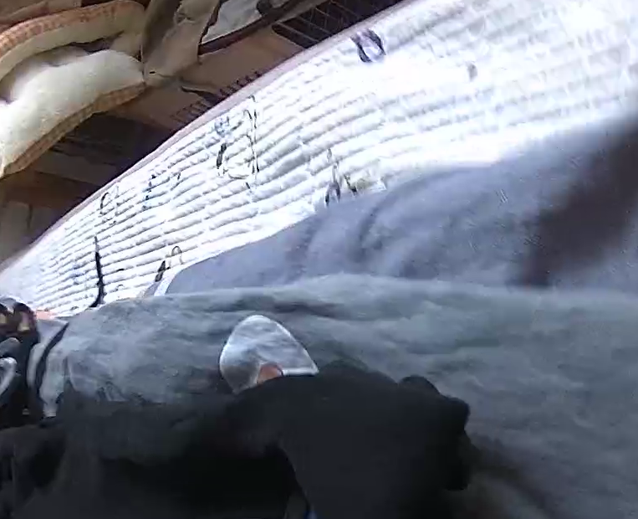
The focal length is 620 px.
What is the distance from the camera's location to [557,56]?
0.227 meters

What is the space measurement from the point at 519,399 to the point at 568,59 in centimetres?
14.3

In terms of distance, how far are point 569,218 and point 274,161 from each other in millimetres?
232

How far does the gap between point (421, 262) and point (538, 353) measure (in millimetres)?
57

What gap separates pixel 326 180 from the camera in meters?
0.325

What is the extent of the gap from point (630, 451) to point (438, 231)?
0.300ft

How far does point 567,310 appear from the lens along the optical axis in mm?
150

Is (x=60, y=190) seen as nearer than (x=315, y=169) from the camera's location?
No

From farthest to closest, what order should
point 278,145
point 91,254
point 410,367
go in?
point 91,254 > point 278,145 > point 410,367

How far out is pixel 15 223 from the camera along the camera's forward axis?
4.609ft

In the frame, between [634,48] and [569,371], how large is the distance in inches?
5.19

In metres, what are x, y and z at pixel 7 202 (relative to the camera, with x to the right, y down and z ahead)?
(-0.771, -0.161, 1.405)

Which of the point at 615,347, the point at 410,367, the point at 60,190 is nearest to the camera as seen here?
the point at 615,347

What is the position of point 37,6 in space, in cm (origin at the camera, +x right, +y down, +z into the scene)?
(-52.9, -49.2, 102.2)

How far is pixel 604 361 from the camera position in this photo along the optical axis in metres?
0.142

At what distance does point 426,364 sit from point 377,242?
0.058 m

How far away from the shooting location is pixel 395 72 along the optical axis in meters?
0.301

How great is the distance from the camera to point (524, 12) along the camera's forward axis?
0.806 feet

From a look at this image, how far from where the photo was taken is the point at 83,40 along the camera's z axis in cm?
100.5

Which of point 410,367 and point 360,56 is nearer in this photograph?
point 410,367

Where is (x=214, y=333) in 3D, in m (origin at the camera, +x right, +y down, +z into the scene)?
(-0.046, 0.032, 0.268)

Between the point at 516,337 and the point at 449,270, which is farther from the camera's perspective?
the point at 449,270

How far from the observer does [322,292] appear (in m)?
0.213
